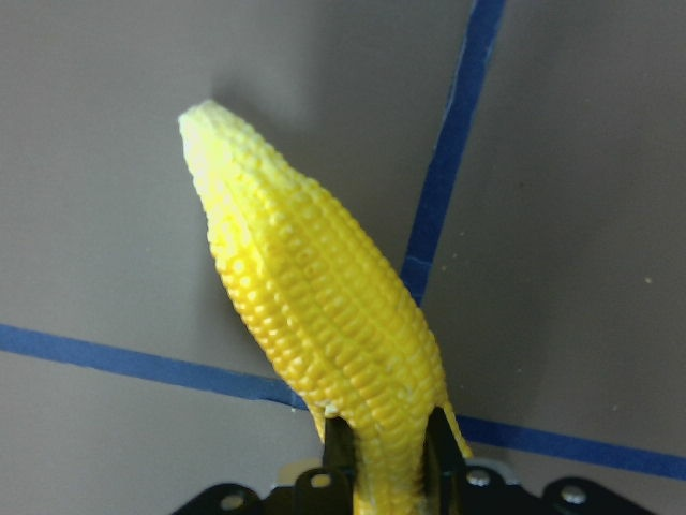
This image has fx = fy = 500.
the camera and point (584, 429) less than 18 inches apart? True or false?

true

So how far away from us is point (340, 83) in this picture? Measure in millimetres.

approx. 162 millimetres

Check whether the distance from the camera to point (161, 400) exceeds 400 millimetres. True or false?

false

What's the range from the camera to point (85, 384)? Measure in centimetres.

approx. 18.5 centimetres

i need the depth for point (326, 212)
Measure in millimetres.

approx. 140 millimetres

